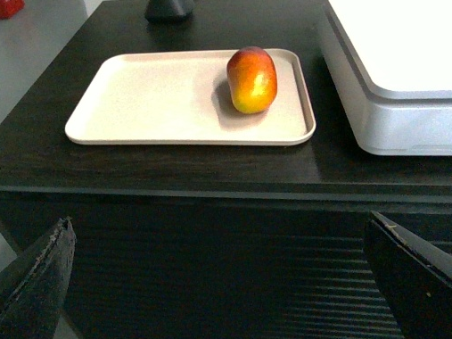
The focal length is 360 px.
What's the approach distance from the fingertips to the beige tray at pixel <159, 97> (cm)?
38.9 centimetres

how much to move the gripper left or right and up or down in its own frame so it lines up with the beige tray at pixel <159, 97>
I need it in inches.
left 1.6 inches / down 5.1 inches

